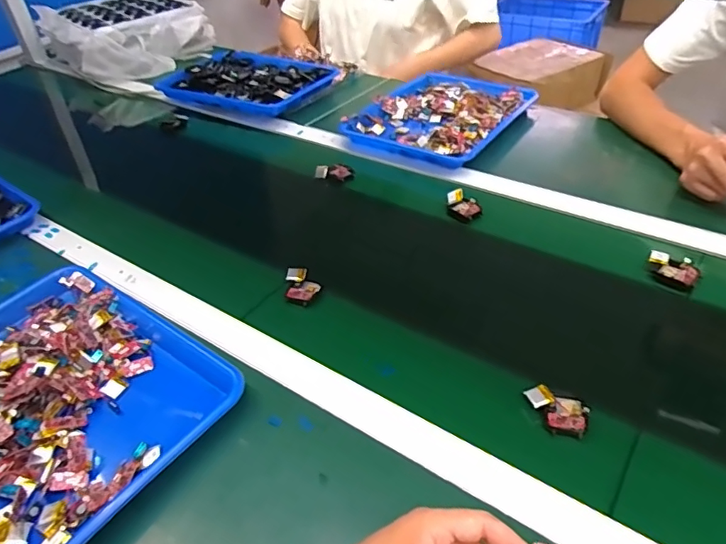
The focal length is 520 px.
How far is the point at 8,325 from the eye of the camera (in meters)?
0.587

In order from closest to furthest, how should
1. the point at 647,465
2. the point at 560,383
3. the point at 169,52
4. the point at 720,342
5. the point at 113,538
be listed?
the point at 113,538, the point at 647,465, the point at 720,342, the point at 560,383, the point at 169,52

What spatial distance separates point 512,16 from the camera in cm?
249.0

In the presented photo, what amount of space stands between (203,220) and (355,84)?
16.61 inches

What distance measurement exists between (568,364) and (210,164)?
816mm

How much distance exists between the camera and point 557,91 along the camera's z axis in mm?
2068

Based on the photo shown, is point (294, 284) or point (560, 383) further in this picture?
point (560, 383)

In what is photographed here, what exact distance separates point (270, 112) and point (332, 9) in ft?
1.586

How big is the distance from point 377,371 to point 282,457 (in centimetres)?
15.6

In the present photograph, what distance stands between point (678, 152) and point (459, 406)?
0.526 m

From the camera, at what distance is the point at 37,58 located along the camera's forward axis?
4.130ft

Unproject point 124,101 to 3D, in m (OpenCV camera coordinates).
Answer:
(-0.524, -0.374, 1.146)

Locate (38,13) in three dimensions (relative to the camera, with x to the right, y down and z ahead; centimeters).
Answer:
(-72.6, -57.8, 116.7)

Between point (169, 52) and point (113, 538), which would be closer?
point (113, 538)

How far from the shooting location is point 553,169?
0.827 metres

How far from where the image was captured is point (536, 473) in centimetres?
46.6

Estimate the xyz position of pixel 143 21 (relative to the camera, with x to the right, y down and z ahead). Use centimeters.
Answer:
(-47.7, -54.2, 113.5)

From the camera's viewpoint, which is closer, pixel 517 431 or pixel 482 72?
pixel 517 431

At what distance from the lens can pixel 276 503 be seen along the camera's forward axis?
1.394 ft

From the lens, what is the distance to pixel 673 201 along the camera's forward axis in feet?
2.468

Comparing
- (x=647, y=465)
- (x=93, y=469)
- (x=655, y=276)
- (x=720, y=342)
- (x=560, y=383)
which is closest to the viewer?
(x=93, y=469)

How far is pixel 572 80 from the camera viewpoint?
6.869 feet

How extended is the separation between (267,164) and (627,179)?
2.083 ft
